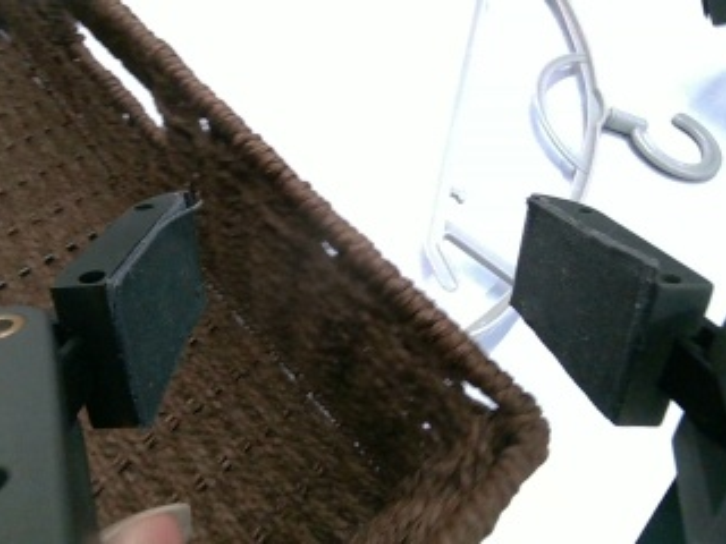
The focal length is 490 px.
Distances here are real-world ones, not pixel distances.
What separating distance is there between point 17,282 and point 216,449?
12.2cm

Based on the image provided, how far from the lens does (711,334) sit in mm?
81

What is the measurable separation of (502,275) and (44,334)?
0.760ft

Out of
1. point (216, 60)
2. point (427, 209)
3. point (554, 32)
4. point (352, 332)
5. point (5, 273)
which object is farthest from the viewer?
point (554, 32)

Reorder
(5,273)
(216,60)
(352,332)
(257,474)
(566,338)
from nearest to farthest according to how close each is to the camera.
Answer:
(566,338), (352,332), (257,474), (5,273), (216,60)

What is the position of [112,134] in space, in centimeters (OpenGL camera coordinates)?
(-12.1, 6.6, -22.7)

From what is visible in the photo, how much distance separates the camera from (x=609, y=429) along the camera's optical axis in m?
0.235

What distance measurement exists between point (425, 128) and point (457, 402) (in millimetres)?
235

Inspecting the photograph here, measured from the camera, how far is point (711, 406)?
7.3 centimetres

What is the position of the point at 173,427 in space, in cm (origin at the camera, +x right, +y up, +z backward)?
(-7.8, -6.4, -19.6)

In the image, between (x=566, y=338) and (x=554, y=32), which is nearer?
(x=566, y=338)

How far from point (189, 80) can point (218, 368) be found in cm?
12.3

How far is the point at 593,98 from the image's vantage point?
362 mm

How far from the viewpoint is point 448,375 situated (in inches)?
4.61

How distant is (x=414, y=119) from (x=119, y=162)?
18.1 cm

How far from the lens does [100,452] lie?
185 millimetres

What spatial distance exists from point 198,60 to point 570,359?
12.23 inches

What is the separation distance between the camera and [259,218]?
0.485 ft

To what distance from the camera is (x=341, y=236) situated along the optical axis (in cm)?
11.9

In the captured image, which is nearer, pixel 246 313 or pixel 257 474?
pixel 257 474

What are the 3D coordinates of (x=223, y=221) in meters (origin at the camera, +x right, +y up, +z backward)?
(-0.051, 0.019, -0.176)

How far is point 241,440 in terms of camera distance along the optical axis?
0.652ft
